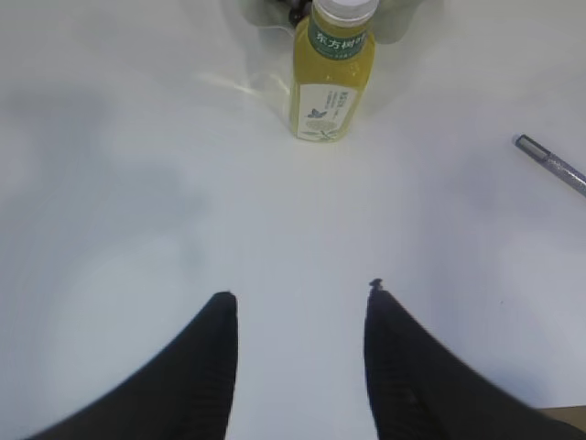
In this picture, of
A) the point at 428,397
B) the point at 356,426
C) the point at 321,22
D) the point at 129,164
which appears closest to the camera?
the point at 428,397

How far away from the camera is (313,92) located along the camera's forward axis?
34.8 centimetres

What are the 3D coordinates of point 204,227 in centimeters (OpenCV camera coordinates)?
(-8.6, 2.2, 43.7)

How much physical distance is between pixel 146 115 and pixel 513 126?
0.377m

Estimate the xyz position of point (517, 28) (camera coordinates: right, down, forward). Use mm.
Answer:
(244, -192, 495)

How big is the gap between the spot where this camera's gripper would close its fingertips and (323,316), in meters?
0.314

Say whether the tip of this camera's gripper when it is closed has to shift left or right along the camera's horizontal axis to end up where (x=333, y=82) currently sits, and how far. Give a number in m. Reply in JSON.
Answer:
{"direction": "right", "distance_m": 0.027}

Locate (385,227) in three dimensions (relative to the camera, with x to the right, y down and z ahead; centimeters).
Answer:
(9.0, 2.2, 44.5)

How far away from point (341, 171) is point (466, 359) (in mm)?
213

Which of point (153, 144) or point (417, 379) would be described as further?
point (153, 144)

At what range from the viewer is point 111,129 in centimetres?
45.4

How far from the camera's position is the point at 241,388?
409 millimetres

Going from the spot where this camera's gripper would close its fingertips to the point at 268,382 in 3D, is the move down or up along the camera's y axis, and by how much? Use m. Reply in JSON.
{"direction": "down", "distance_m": 0.129}

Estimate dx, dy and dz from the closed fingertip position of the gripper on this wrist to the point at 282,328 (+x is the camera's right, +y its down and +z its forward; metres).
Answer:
(-0.013, 0.083, 0.300)

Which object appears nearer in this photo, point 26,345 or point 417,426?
point 417,426

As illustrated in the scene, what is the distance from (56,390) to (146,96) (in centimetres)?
28.7

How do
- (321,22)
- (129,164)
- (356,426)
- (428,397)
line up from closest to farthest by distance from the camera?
1. (428,397)
2. (321,22)
3. (356,426)
4. (129,164)

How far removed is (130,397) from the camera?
0.072 m

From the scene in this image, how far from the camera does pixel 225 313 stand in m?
0.103

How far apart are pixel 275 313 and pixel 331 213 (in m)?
0.111

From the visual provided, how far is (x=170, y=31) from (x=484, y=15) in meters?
0.340

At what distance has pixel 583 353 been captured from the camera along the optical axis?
16.90 inches

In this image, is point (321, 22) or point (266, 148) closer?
point (321, 22)

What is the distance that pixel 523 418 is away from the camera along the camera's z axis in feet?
0.217

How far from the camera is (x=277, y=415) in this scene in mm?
406

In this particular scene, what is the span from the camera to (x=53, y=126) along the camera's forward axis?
1.481ft

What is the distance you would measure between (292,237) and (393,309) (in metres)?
0.334
